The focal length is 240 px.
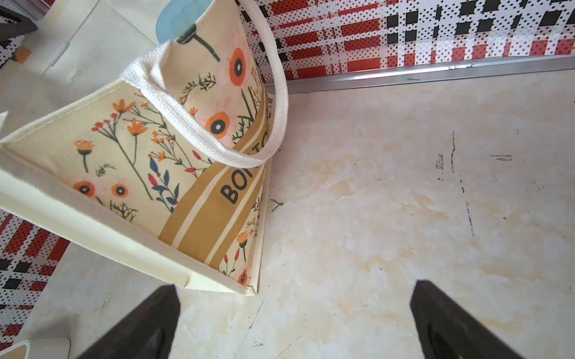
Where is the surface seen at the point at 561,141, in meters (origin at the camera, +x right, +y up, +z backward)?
(0.354, 0.046, -0.305)

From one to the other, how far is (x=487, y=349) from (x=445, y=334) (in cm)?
2.0

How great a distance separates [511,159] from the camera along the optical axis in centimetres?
31.7

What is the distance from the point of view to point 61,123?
0.164 meters

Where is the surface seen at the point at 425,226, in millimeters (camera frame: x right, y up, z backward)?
(183, -57, -324)

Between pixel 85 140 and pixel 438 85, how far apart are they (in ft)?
1.573

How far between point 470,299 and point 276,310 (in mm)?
235

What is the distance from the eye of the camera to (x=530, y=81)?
350 mm

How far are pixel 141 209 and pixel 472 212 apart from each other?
1.232 ft

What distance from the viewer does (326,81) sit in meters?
0.514

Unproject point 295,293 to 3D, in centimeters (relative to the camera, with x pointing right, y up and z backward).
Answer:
(1.3, -14.6, -34.6)

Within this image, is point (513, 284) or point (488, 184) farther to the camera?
point (488, 184)

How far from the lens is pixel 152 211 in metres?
0.223

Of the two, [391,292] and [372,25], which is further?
[372,25]

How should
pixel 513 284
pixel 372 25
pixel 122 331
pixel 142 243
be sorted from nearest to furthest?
pixel 122 331 → pixel 142 243 → pixel 513 284 → pixel 372 25

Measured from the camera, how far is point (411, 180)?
0.354m

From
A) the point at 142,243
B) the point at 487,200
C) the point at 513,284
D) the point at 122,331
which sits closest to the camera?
the point at 122,331

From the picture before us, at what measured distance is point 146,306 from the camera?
0.100m

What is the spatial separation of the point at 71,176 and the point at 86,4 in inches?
12.55

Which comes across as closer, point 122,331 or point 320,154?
point 122,331

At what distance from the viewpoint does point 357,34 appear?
1.450 feet

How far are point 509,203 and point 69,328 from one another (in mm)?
721

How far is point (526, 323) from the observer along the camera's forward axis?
25.4 centimetres
